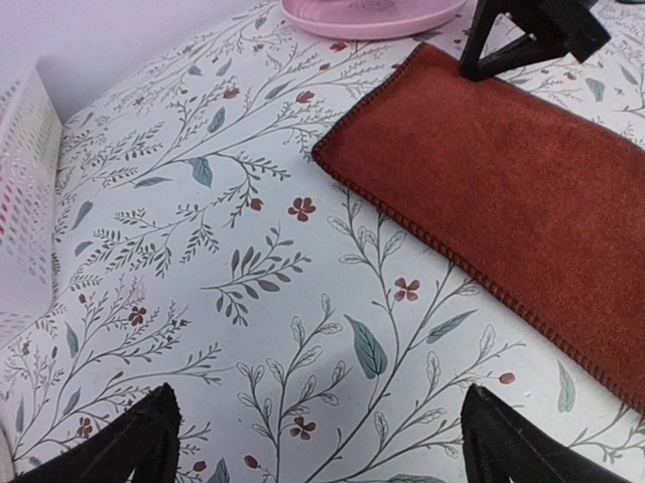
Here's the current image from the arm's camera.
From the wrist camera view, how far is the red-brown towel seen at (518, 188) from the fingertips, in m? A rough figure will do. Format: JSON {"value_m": 0.16}
